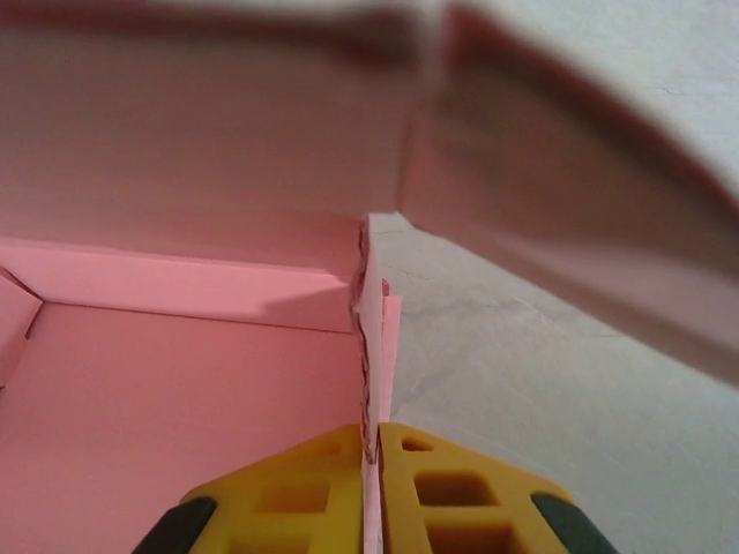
Question: please estimate depth for the spot at (x=312, y=339)
[centimetres]
Answer: 18.5 centimeters.

Question: please estimate depth for the spot at (x=514, y=376)
[centimetres]
Answer: 17.8 centimeters.

Question: please estimate depth for the spot at (x=663, y=446)
[centimetres]
Answer: 16.6 centimeters.

Question: please estimate depth for the spot at (x=605, y=321)
[centimetres]
Answer: 18.9 centimeters.

Question: please estimate depth for the spot at (x=696, y=372)
[centimetres]
Answer: 17.9 centimeters.

Question: please estimate depth for the spot at (x=92, y=436)
[centimetres]
Answer: 16.8 centimeters.

Question: What is the depth value of the spot at (x=595, y=424)? [centimetres]
Answer: Somewhere near 17.0 centimeters.

Question: how far is the spot at (x=696, y=372) from the spot at (x=312, y=339) in real life
[centimetres]
Answer: That's roughly 15.4 centimeters.

